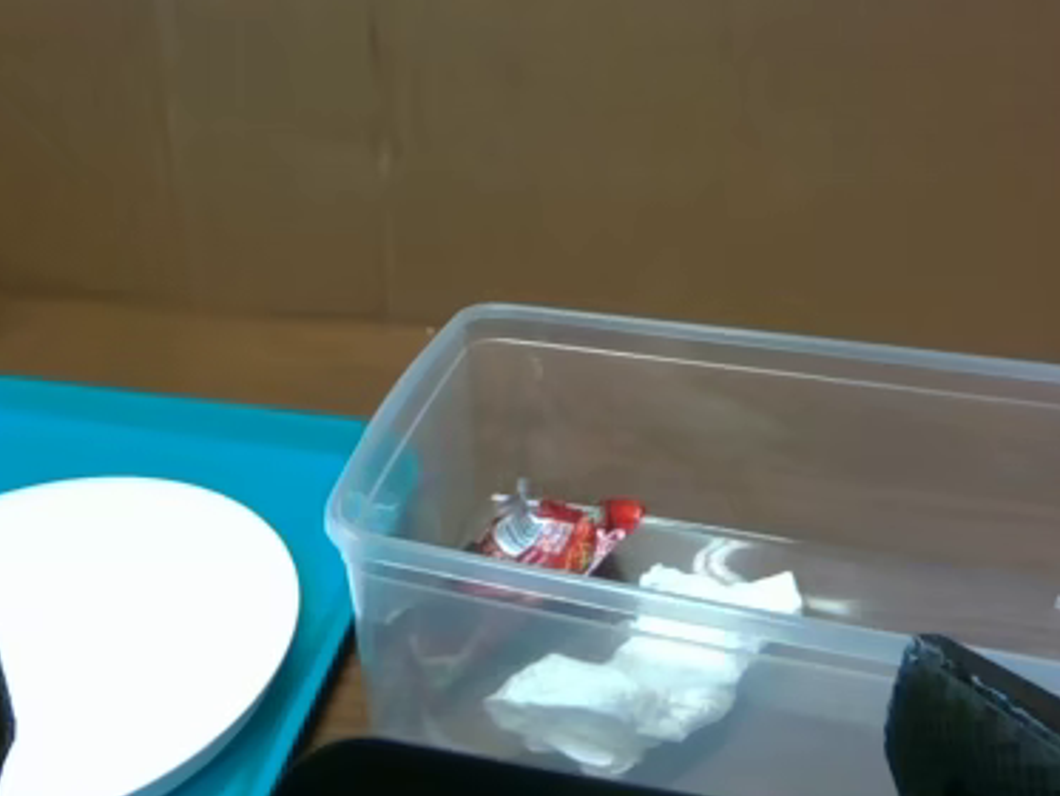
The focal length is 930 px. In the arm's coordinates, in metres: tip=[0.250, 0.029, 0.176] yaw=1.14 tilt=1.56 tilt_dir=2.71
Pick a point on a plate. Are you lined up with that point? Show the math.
Plate: pixel (126, 584)
Spot straight below the gripper: below the picture
Gap right in the picture ≈ -0.129 m
Gap up in the picture ≈ 0.228 m
Picture right, in the arm's axes = (cos(yaw), sin(yaw)) = (cos(1.14), sin(1.14)) = (0.418, 0.909)
Picture up, in the arm's axes = (-sin(yaw), cos(yaw)) = (-0.909, 0.418)
Move = gap right · picture right + gap up · picture up = -0.129 · (0.418, 0.909) + 0.228 · (-0.909, 0.418) = (-0.261, -0.022) m
Target = tip + move = (0.250, 0.029) + (-0.261, -0.022) = (-0.011, 0.007) m
Distance to move = √((-0.261)² + (-0.022)²) = 0.262 m
Lined up (within 0.02 m)? 0.262 ≥ 0.02, so no
